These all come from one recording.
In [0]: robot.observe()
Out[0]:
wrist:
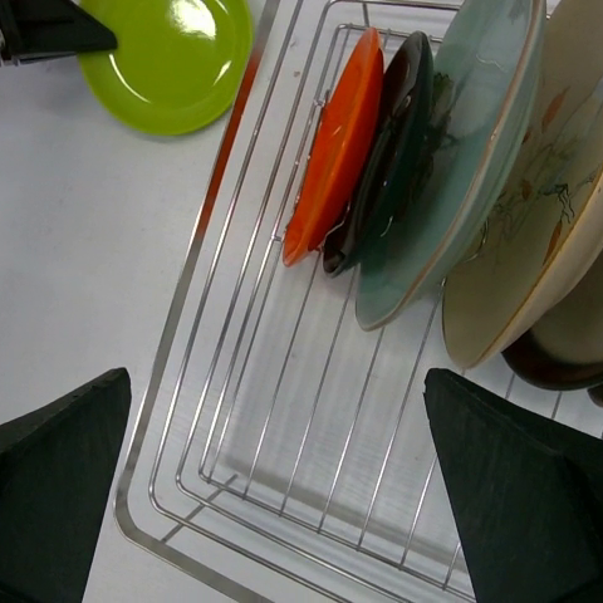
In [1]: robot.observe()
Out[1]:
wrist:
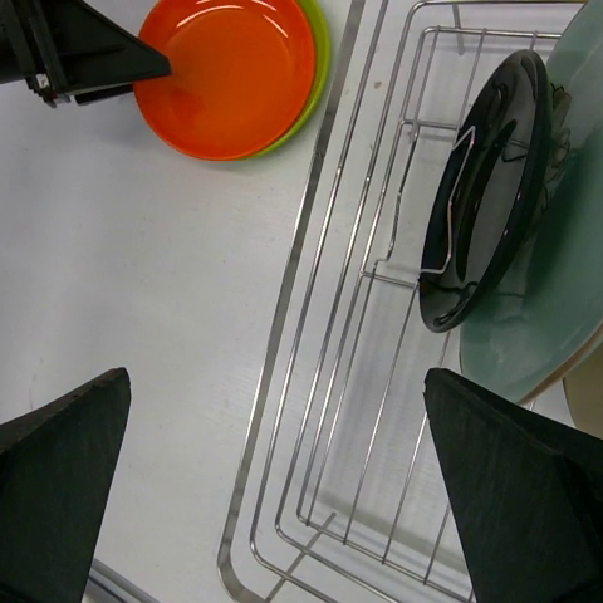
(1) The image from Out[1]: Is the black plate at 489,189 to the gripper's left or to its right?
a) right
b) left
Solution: a
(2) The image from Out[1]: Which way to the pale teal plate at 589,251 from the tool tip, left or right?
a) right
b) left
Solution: a
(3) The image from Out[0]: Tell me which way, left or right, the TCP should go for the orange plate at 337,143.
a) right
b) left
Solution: a
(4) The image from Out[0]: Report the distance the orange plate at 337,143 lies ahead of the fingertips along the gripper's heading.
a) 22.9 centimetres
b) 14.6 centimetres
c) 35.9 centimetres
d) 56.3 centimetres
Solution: b
